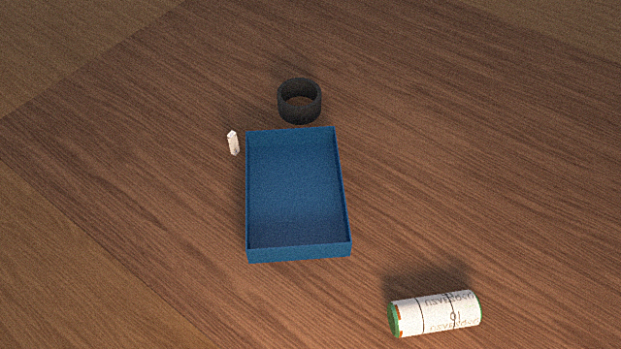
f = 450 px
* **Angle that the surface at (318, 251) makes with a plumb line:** 0°
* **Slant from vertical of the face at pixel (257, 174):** 90°
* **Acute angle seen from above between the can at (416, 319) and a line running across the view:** 9°
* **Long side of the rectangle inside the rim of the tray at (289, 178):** 0.250 m
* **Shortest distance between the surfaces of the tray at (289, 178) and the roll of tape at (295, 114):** 0.051 m
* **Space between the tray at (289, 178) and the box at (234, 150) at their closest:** 0.017 m
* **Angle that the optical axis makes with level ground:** 54°
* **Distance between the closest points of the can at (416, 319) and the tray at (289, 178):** 0.106 m
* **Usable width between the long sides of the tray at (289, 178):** 0.168 m
